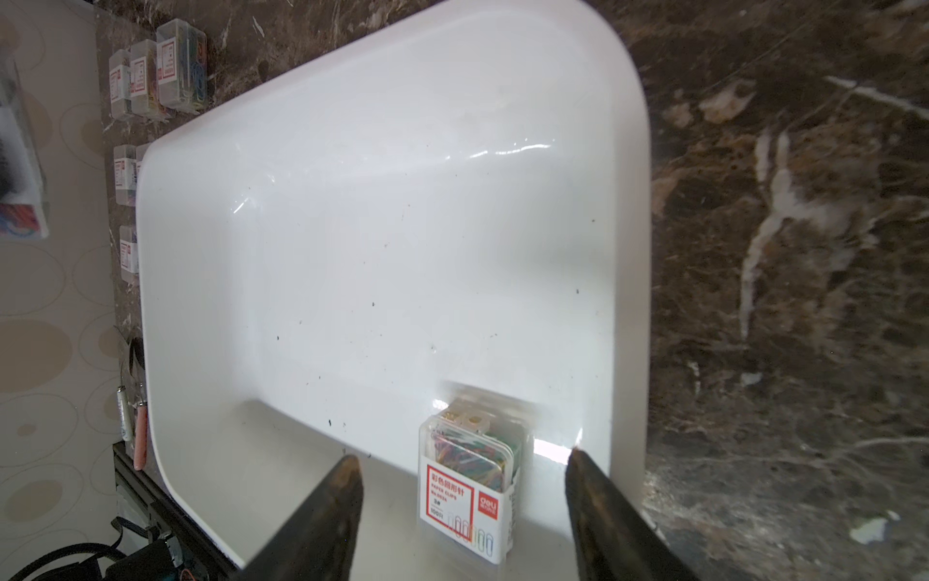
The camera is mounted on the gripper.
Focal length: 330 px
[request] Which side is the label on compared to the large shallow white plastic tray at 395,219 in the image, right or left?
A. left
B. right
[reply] A
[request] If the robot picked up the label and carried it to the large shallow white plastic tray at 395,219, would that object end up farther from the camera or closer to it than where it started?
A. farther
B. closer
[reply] B
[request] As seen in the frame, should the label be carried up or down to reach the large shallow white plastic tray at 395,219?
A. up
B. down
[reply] B
